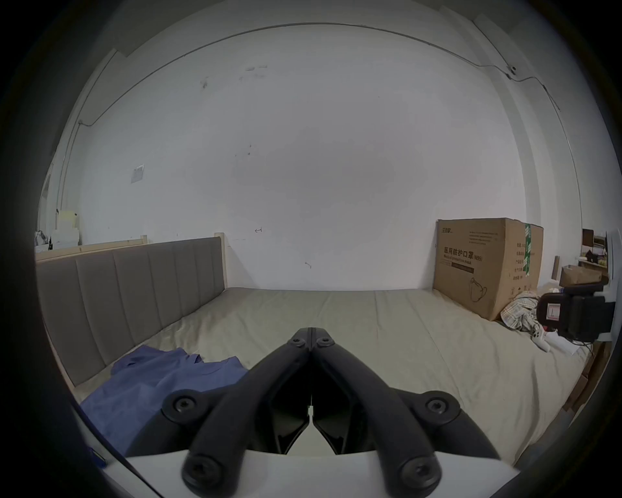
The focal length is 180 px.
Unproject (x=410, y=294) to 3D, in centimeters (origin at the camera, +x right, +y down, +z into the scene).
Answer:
(62.1, 28.5, 102.8)

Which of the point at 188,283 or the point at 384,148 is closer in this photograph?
the point at 188,283

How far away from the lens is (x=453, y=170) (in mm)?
1042

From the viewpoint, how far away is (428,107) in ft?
3.25

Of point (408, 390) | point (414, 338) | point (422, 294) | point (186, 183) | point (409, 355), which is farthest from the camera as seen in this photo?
point (186, 183)

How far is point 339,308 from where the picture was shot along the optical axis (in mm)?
895

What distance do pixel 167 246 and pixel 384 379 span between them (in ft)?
3.08

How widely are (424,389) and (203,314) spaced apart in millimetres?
910

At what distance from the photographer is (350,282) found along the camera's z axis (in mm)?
1183

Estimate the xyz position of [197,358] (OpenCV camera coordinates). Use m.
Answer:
(-0.355, 0.338, 0.435)

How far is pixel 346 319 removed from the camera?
762 mm

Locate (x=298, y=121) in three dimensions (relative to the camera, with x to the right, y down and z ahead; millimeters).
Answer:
(-87, -886, 1075)

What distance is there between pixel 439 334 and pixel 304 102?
158.1cm

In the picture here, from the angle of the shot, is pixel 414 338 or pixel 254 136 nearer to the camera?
pixel 414 338

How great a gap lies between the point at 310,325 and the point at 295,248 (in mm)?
572

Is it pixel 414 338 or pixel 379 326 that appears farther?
pixel 379 326

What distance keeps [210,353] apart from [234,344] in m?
0.09

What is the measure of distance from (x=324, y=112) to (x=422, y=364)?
4.867 feet

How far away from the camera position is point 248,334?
622 millimetres

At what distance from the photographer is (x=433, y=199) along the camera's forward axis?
1.09 meters

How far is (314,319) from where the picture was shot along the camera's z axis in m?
0.77

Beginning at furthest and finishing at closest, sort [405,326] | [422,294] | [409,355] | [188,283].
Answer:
1. [422,294]
2. [188,283]
3. [405,326]
4. [409,355]

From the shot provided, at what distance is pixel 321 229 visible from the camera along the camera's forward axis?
1157mm
